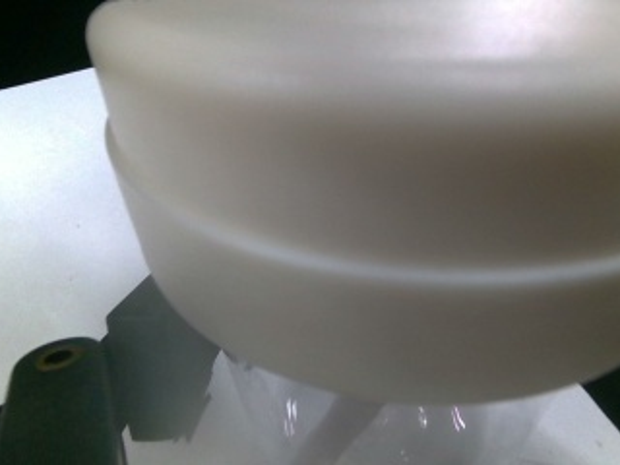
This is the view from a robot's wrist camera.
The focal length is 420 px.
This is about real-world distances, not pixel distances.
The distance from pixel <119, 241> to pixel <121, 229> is 9 millimeters.
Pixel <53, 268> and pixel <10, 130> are 167 millimeters apart.
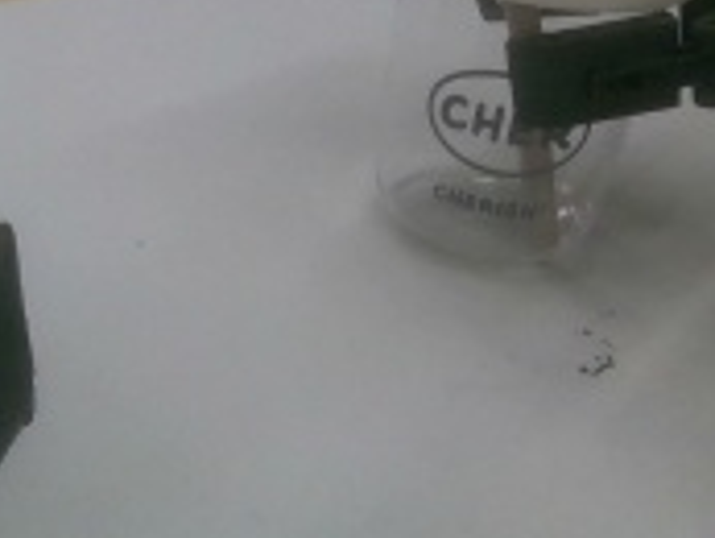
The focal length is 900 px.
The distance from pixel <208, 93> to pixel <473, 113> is 146 millimeters.
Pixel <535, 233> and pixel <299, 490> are 105 millimeters apart.
